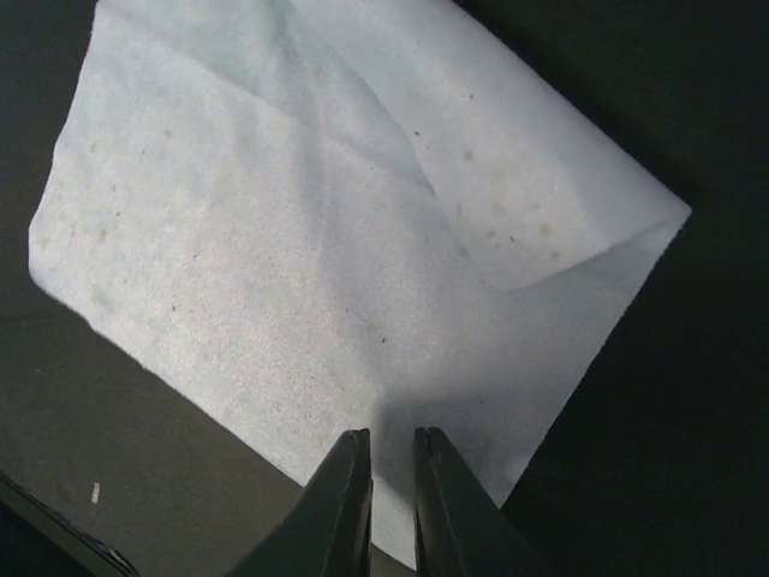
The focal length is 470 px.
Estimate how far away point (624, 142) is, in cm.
8.1
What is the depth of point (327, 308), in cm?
10.1
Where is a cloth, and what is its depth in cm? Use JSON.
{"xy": [334, 231], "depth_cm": 10.0}
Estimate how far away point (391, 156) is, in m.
0.094
